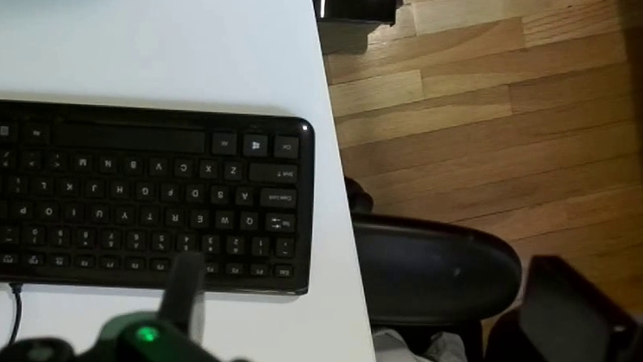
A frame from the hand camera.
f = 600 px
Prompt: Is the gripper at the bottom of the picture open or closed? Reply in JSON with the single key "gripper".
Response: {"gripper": "open"}

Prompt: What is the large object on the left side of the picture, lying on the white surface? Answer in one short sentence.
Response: It is a black computer keyboard.

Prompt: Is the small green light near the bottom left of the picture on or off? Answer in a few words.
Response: It is on.

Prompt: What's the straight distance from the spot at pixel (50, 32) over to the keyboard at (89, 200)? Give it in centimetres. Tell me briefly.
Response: I get 13.3 cm.

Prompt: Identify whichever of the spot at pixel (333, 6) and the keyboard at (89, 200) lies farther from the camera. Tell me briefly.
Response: The spot at pixel (333, 6) sits farther back.

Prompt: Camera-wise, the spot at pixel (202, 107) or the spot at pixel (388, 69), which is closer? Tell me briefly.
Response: The spot at pixel (202, 107) sits closer.

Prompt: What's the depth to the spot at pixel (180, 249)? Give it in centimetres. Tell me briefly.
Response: Close to 44.5 cm.

